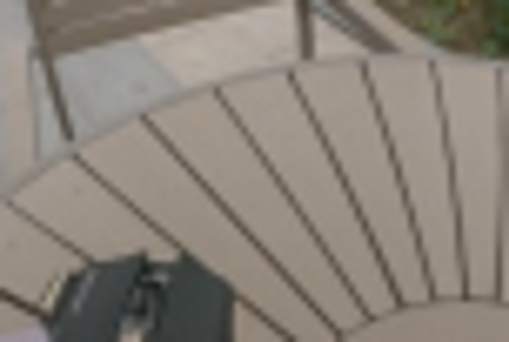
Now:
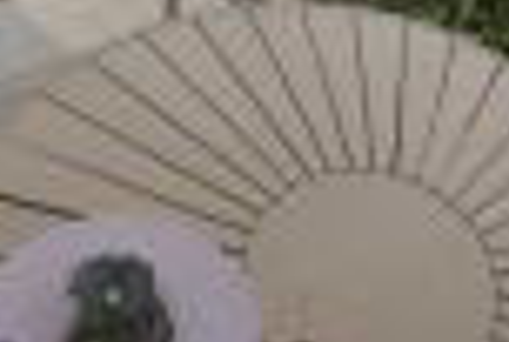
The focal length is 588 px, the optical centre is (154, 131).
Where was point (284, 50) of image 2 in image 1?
[401, 117]
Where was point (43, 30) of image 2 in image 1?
[185, 86]
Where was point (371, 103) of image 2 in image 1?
out of view
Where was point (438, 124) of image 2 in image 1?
out of view
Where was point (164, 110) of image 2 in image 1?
[218, 191]
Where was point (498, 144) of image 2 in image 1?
out of view
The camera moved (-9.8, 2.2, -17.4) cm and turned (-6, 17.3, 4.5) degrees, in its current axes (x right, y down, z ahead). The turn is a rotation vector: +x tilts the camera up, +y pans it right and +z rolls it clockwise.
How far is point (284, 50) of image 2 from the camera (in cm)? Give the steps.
In image 1: (401, 117)
Lens distortion: too large to triangulate
Estimated depth ≈ 70.1 cm
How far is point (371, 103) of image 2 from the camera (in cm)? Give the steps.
In image 1: out of view, so can't triangulate
Estimated depth ≈ 63.8 cm
